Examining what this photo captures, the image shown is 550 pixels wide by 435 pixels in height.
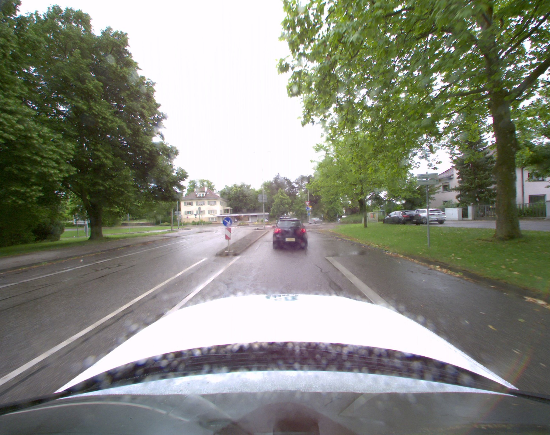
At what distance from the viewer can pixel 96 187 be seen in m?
13.8

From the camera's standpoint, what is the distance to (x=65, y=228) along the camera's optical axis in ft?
82.9

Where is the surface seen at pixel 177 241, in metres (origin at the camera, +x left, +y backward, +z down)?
(8.19, -16.71, 2.03)

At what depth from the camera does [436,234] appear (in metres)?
10.6

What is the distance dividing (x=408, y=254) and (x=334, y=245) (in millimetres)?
3845

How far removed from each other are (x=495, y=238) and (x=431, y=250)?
8.34ft

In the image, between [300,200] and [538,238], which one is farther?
[300,200]

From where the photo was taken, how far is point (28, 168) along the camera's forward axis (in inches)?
384

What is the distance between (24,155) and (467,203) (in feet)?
121

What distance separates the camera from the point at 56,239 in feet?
78.8

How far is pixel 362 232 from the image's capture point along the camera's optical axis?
48.8 feet

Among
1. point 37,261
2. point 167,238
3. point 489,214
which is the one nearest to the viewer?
point 37,261

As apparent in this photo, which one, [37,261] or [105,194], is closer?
[37,261]

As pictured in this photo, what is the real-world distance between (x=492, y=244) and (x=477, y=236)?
1257 mm

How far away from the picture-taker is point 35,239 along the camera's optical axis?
21496mm

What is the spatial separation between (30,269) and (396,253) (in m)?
14.6

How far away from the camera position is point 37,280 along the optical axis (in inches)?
240

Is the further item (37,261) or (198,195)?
(198,195)

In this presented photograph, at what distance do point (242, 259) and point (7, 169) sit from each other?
11423 millimetres

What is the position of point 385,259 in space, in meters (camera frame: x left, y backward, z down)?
(-3.81, -7.34, 1.50)

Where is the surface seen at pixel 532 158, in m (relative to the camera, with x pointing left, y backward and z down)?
(-20.79, -16.86, -4.68)

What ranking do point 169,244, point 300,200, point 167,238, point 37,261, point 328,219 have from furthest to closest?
point 328,219
point 300,200
point 167,238
point 169,244
point 37,261

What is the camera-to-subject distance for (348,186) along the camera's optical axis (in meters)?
18.7
